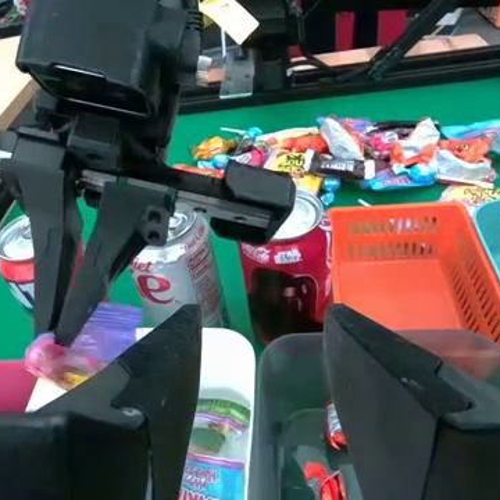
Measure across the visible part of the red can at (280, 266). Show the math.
Physical span ≈ 5.9 cm
Edges: (243, 273), (329, 259)
Span in pixels = √((329 − 243)² + (273 − 259)²) = 87 px
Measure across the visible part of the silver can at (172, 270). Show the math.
Physical span ≈ 5.9 cm
Edges: (134, 279), (214, 262)
Span in pixels = √((214 − 134)² + (279 − 262)²) = 82 px
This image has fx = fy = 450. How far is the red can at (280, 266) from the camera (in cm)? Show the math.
Distance from the camera = focal length × physical span ÷ span in pixels = 450 × 5.9 ÷ 87 = 30.5 cm
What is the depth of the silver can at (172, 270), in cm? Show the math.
Distance from the camera = focal length × physical span ÷ span in pixels = 450 × 5.9 ÷ 82 = 32.4 cm
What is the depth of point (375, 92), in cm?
65.7
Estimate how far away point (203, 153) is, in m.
0.58
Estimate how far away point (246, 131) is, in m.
0.62
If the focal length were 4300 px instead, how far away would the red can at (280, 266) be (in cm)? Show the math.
Distance from the camera = focal length × physical span ÷ span in pixels = 4300 × 5.9 ÷ 87 = 291.6 cm
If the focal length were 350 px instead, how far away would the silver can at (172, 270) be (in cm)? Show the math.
Distance from the camera = focal length × physical span ÷ span in pixels = 350 × 5.9 ÷ 82 = 25.2 cm
